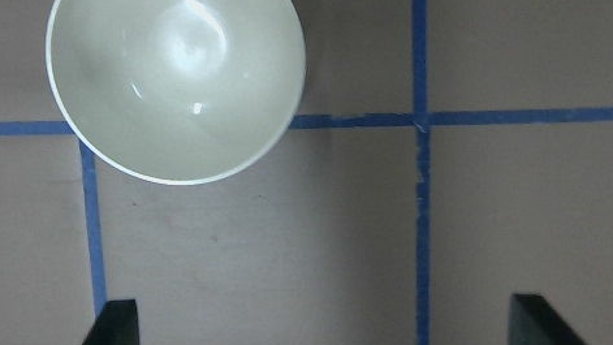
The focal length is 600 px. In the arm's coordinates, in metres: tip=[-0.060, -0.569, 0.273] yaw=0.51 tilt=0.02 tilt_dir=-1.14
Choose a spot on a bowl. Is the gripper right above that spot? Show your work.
Bowl: pixel (175, 38)
Where the gripper would land: (293, 123)
Gap right in the picture ~ -0.081 m
Gap up in the picture ~ 0.065 m
Picture right, in the arm's axes = (cos(yaw), sin(yaw)) = (cos(0.51), sin(0.51)) = (0.873, 0.488)
Picture up, in the arm's axes = (-sin(yaw), cos(yaw)) = (-0.488, 0.873)
Move = gap right * picture right + gap up * picture up = -0.081 * (0.873, 0.488) + 0.065 * (-0.488, 0.873) = (-0.102, 0.017) m
Goal = tip + move = (-0.060, -0.569) + (-0.102, 0.017) = (-0.162, -0.552) m
Length of the move = sqrt((-0.102)**2 + 0.017**2) = 0.103 m
Lined up (within 0.02 m)? 0.103 >= 0.02, so no
